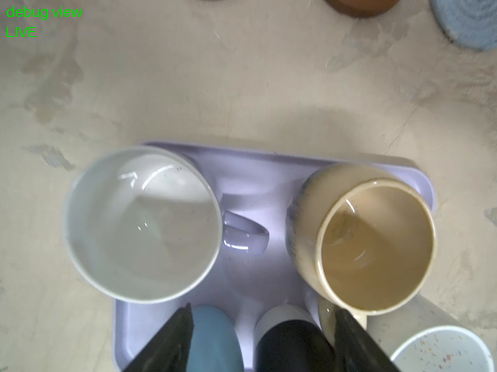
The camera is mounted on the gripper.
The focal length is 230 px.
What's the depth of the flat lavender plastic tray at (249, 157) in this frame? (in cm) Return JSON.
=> {"result_cm": 21.7}
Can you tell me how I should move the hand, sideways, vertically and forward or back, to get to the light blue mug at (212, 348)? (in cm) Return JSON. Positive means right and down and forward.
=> {"right_cm": -3.6, "down_cm": 8.3, "forward_cm": 4.1}
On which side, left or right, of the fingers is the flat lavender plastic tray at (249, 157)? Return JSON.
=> {"result": "left"}
